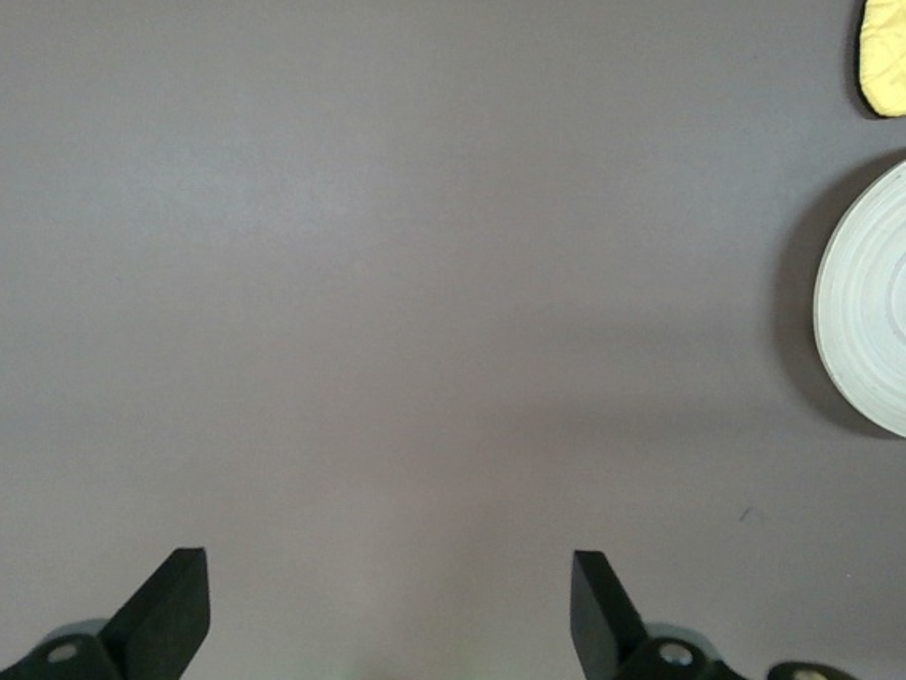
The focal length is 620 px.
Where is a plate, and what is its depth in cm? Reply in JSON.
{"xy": [874, 282], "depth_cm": 60.6}
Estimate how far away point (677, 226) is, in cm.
62.2
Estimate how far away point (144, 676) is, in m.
0.119
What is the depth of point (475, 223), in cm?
62.7
